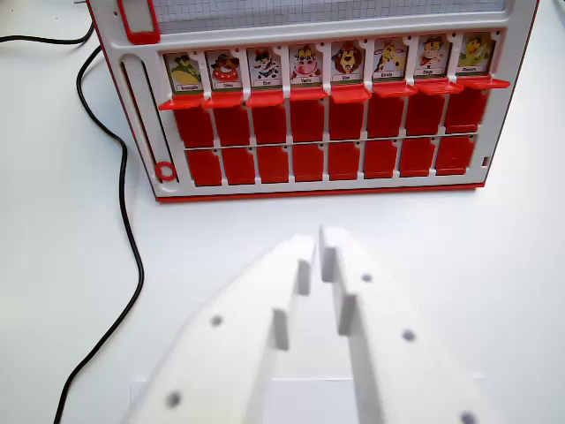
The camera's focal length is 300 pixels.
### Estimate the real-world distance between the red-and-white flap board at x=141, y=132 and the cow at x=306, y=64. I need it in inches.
5.9 in

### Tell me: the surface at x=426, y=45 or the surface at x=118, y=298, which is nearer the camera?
the surface at x=426, y=45

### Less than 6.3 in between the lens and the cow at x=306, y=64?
no

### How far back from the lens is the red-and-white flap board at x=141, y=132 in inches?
10.3 in

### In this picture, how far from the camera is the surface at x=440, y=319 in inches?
10.0 in

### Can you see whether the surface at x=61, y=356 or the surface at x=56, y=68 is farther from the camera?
the surface at x=56, y=68

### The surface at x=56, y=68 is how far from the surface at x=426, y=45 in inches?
15.8 in

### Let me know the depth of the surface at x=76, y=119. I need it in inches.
13.3 in

